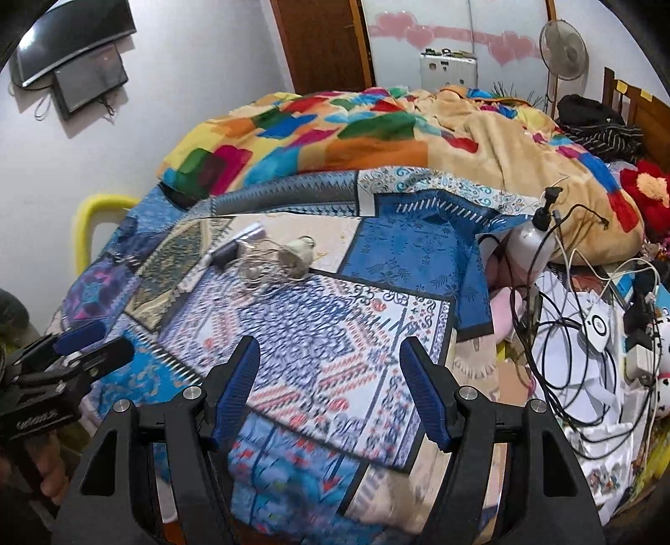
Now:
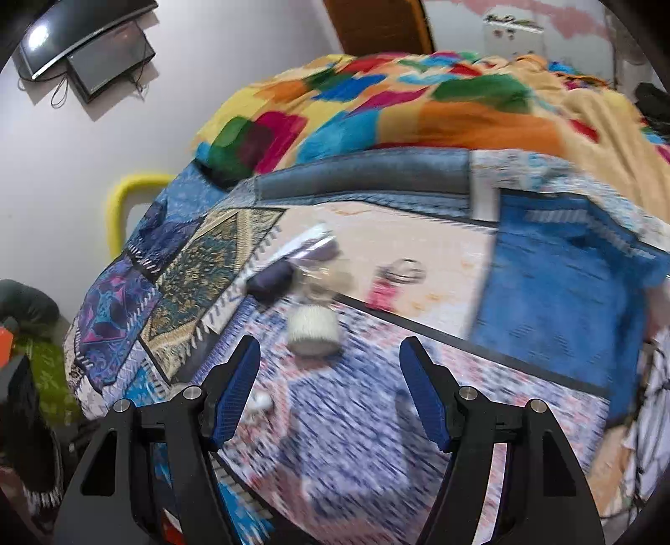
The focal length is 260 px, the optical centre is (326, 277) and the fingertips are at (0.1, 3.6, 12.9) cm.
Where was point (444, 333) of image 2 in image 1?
[325, 271]
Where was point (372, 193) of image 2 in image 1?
[294, 206]
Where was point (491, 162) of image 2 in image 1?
[370, 176]
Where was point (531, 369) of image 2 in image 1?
[383, 286]
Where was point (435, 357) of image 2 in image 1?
[319, 283]
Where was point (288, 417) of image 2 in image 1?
[234, 328]
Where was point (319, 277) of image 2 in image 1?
[254, 251]
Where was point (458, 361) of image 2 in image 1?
[334, 285]
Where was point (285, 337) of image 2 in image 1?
[233, 285]
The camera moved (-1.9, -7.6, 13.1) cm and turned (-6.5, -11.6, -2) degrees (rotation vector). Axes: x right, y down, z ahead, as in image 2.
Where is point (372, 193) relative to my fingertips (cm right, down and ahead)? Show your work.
Match in image 1: (294, 206)
Lens distortion: too large to triangulate
Estimated depth ≈ 32.0 cm
Right of the camera ≈ 5.8 cm
Down from the camera ≈ -10.8 cm
From the fingertips = (right, down, depth) - fingertips = (5.8, -10.8, 32.0) - (0.1, 3.6, 12.9) = (5.7, -14.4, 19.1) cm
Between the fingers? no
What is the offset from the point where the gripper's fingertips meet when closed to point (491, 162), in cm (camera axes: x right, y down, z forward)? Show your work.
Match in image 1: (370, 176)
Lens distortion: too large to triangulate
Estimated depth ≈ 20.7 cm
Right of the camera ≈ 16.9 cm
Down from the camera ≈ -11.8 cm
From the fingertips = (right, down, depth) - fingertips = (16.9, -11.8, 20.7) - (0.1, 3.6, 12.9) = (16.8, -15.4, 7.8) cm
Between the fingers? no
